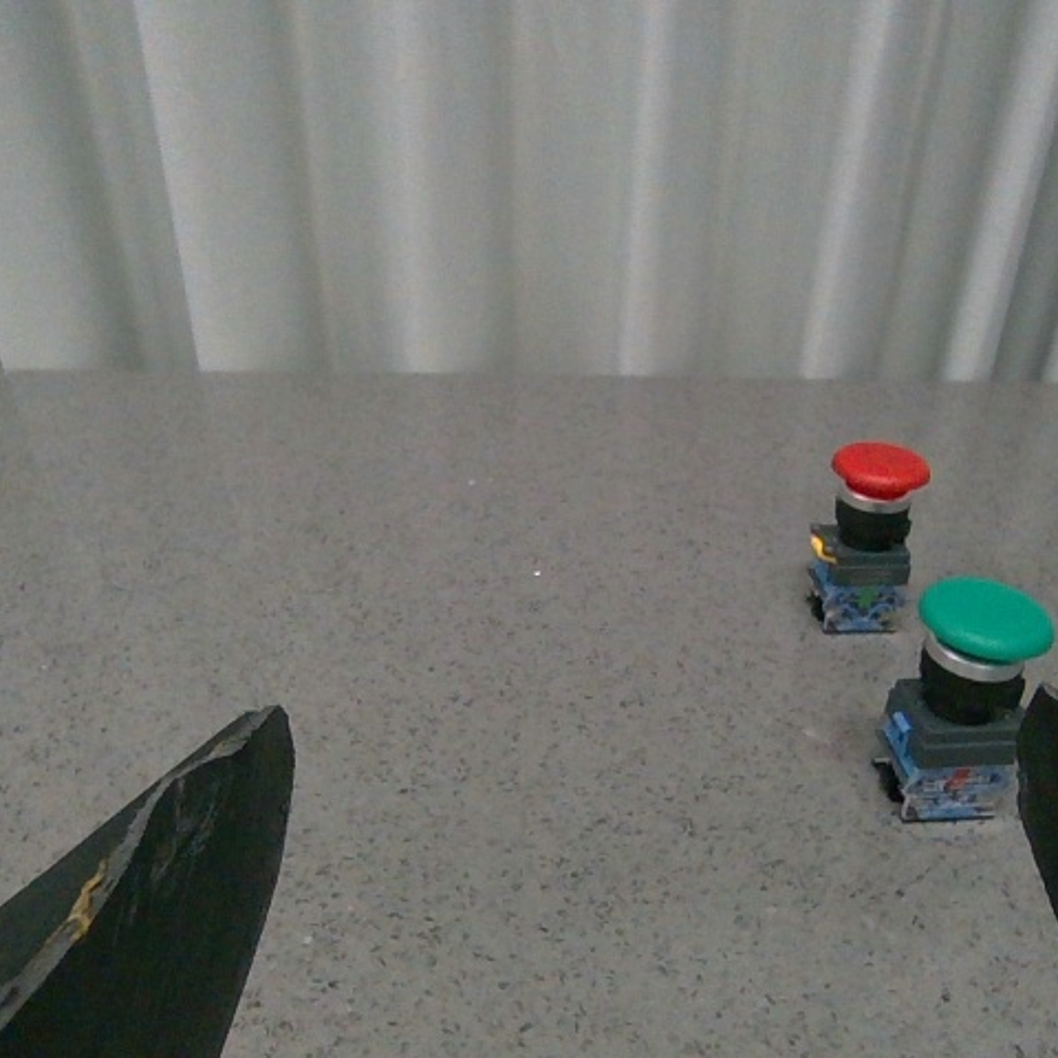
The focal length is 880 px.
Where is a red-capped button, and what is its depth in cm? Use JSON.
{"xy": [880, 472], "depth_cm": 35.0}
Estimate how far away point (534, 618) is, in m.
0.392
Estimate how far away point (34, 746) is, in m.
0.318
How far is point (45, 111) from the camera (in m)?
0.603
